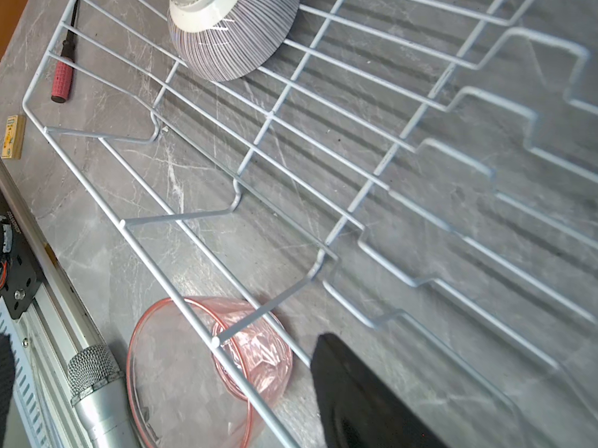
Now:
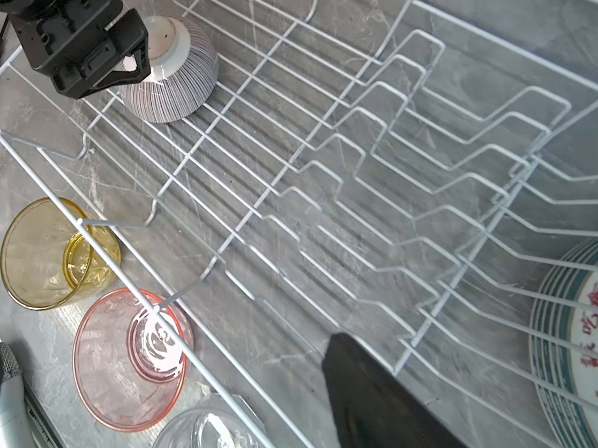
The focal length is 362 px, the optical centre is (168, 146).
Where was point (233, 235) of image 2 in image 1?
[346, 218]
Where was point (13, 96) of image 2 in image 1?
[88, 85]
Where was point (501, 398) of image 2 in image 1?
out of view
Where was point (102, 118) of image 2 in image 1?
[167, 90]
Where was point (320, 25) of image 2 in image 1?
out of view
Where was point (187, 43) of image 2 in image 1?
out of view
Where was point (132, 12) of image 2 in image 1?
moved
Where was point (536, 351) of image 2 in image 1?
out of view
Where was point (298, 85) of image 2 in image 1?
out of view
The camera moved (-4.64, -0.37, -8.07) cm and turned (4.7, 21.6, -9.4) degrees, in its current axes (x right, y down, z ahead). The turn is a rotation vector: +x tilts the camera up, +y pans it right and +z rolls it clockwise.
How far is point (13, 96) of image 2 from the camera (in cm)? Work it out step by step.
In image 1: (88, 85)
Lens distortion: small
With the camera's turn undone = (88, 85) rotated by (-4.7, -21.6, 9.4) degrees = (-62, 81)
Disparity in x = -62 - 13 = -75 px
Pixels from centre = -62 - 168 = -230 px
Depth = (focal length * move right - pixels from centre * move ahead) / disparity = (362 * (-4.64) - (-230) * (-8.07)) / (-75) = (-1679.68 - 1856.1) / (-75) = -3535.78 / (-75) = 47.1 cm
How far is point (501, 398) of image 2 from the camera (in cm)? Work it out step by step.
In image 1: out of view, so can't triangulate
Estimated depth: about 26.2 cm
